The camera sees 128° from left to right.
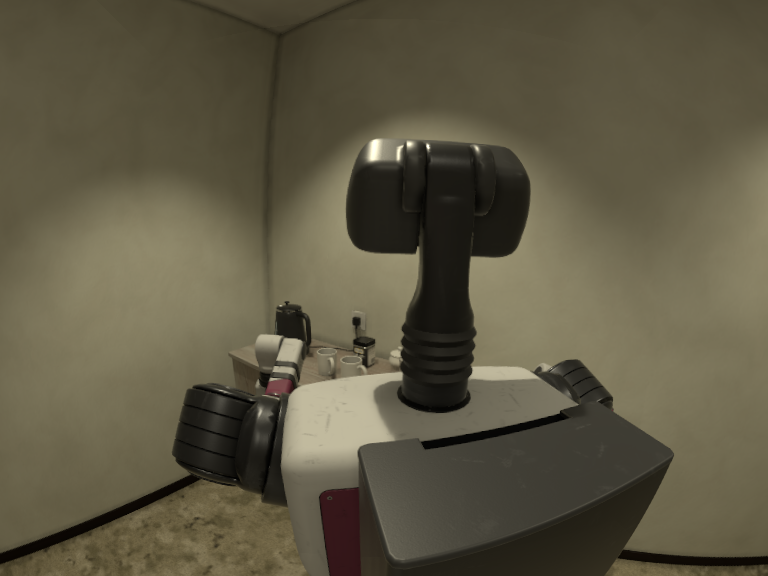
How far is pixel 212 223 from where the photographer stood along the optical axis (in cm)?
155.9

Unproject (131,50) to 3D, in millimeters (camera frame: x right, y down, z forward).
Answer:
(-1129, -1062, 971)

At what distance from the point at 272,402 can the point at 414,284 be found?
1.129 m

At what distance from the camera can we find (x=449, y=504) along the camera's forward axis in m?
0.128

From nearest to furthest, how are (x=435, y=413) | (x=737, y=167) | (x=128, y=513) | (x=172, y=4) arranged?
1. (x=435, y=413)
2. (x=737, y=167)
3. (x=172, y=4)
4. (x=128, y=513)

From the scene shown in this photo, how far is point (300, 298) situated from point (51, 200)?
1.323m

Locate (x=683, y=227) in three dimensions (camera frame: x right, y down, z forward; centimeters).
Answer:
(98.2, -19.8, 81.0)

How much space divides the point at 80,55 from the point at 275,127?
45.41 inches

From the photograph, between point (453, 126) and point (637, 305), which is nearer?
point (637, 305)

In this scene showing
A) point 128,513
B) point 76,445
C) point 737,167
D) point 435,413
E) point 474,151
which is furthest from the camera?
point 128,513

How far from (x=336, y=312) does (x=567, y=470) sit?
5.082ft

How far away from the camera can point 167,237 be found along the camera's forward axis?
135.9 centimetres

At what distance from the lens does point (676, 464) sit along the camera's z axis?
0.859 m

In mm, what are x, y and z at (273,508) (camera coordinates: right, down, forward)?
(-567, 1131, 1445)

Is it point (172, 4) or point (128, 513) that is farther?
point (128, 513)

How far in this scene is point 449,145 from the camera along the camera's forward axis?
254 mm

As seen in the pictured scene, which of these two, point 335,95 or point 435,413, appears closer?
point 435,413

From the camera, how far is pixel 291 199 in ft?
5.659

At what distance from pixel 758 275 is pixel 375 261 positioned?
1546 millimetres

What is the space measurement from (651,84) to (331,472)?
1376mm

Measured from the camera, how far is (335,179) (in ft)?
5.078

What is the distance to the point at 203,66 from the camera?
1.308 m

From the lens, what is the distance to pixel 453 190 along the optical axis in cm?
24.7
